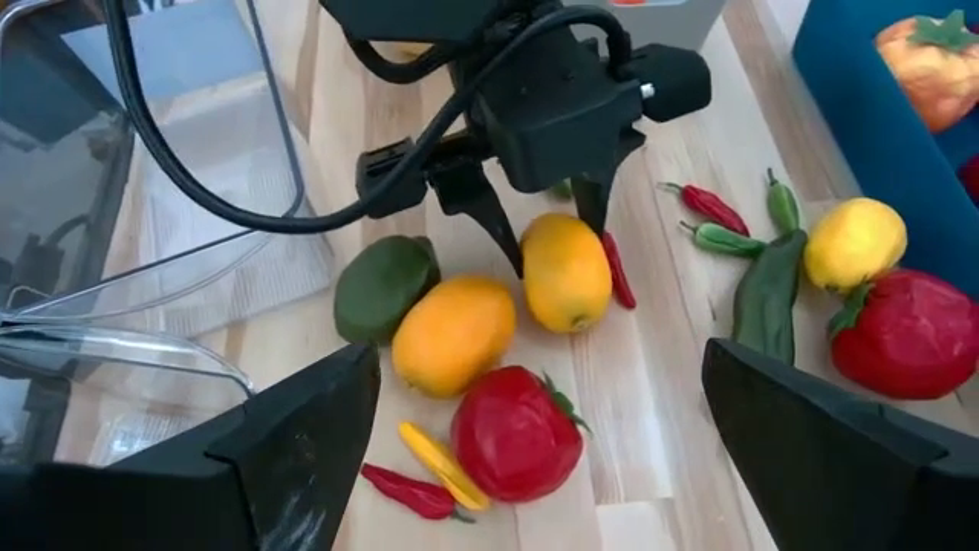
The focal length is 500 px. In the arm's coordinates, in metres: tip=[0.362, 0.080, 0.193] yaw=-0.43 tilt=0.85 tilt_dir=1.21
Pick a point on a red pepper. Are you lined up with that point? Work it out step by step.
Red pepper: at (514, 433)
Where the gripper would land, going straight down: (542, 460)
Offset right in the image ≈ -0.013 m
Offset up in the image ≈ 0.012 m
Image right, in the arm's axes = (cos(yaw), sin(yaw)) = (cos(-0.43), sin(-0.43)) = (0.909, -0.417)
Image up, in the arm's axes = (-sin(yaw), cos(yaw)) = (0.417, 0.909)
Move = offset right × image right + offset up × image up = -0.013 × (0.909, -0.417) + 0.012 × (0.417, 0.909) = (-0.007, 0.016) m
Goal = tip + move = (0.362, 0.080) + (-0.007, 0.016) = (0.355, 0.096) m
Distance to move = √((-0.007)² + 0.016²) = 0.017 m
Lined up (within 0.02 m)? 0.017 < 0.02, so yes
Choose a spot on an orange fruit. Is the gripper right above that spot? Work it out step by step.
Orange fruit: at (453, 332)
Where the gripper would land, going straight down: (542, 460)
Offset right in the image ≈ -0.046 m
Offset up in the image ≈ 0.066 m
Image right, in the arm's axes = (cos(yaw), sin(yaw)) = (cos(-0.43), sin(-0.43)) = (0.909, -0.417)
Image up, in the arm's axes = (-sin(yaw), cos(yaw)) = (0.417, 0.909)
Move = offset right × image right + offset up × image up = -0.046 × (0.909, -0.417) + 0.066 × (0.417, 0.909) = (-0.014, 0.079) m
Goal = tip + move = (0.362, 0.080) + (-0.014, 0.079) = (0.348, 0.159) m
Distance to move = √((-0.014)² + 0.079²) = 0.080 m
Lined up (within 0.02 m)? 0.080 ≥ 0.02, so no
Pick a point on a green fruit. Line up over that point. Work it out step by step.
Green fruit: at (384, 286)
Where the gripper would land, going straight down: (542, 460)
Offset right in the image ≈ -0.087 m
Offset up in the image ≈ 0.096 m
Image right, in the arm's axes = (cos(yaw), sin(yaw)) = (cos(-0.43), sin(-0.43)) = (0.909, -0.417)
Image up, in the arm's axes = (-sin(yaw), cos(yaw)) = (0.417, 0.909)
Move = offset right × image right + offset up × image up = -0.087 × (0.909, -0.417) + 0.096 × (0.417, 0.909) = (-0.039, 0.124) m
Goal = tip + move = (0.362, 0.080) + (-0.039, 0.124) = (0.323, 0.204) m
Distance to move = √((-0.039)² + 0.124²) = 0.130 m
Lined up before the move (within 0.02 m)? 0.130 ≥ 0.02, so no
